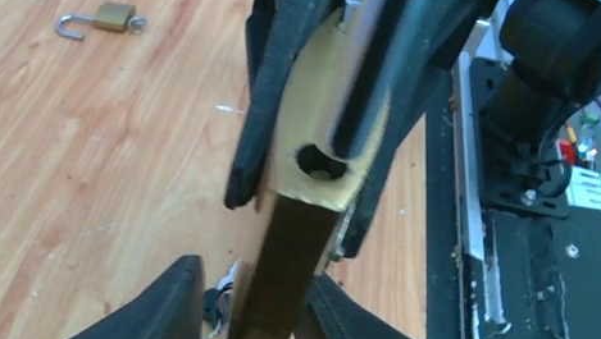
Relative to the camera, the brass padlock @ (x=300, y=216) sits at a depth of 0.084 meters.
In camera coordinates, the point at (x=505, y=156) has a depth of 0.492 meters.
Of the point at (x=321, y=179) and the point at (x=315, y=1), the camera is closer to the point at (x=321, y=179).
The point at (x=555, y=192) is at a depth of 0.472 meters.
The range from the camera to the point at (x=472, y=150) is 0.503 meters.
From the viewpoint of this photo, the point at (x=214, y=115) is 0.476 meters away.
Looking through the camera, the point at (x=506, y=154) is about 0.494 meters away.
